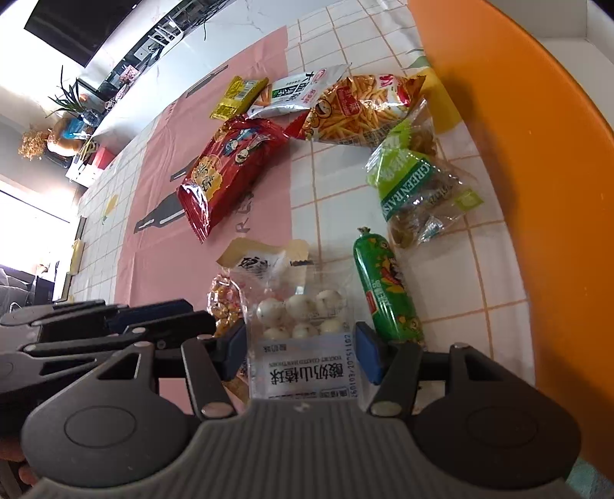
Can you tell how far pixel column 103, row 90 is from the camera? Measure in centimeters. 152.6
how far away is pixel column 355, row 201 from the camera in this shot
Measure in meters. 0.193
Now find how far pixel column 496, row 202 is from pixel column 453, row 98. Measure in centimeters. 9.1
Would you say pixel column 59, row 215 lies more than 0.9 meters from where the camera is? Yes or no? Yes
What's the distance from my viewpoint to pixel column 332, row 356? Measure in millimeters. 121
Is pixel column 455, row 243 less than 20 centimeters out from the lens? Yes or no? Yes
